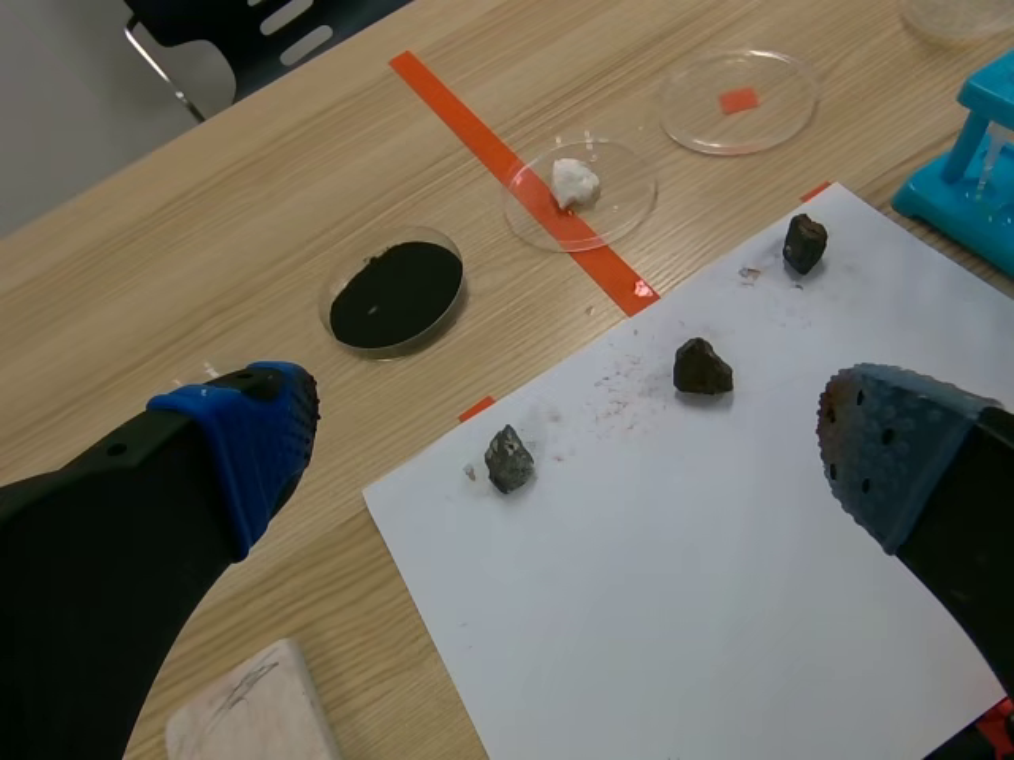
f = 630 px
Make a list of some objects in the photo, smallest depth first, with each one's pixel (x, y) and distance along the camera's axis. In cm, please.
1. white paper sheet: [642, 550], 26.2 cm
2. dark rock: [509, 463], 27.6 cm
3. dark rock: [697, 369], 27.9 cm
4. dark rock: [805, 243], 29.6 cm
5. blue plastic test tube rack: [945, 193], 29.9 cm
6. orange tape strip: [631, 293], 32.9 cm
7. white chunk: [574, 184], 36.0 cm
8. petri dish with black powder: [396, 300], 36.1 cm
9. clear petri dish: [629, 186], 36.7 cm
10. orange tape strip: [743, 98], 38.1 cm
11. clear petri dish: [732, 102], 38.2 cm

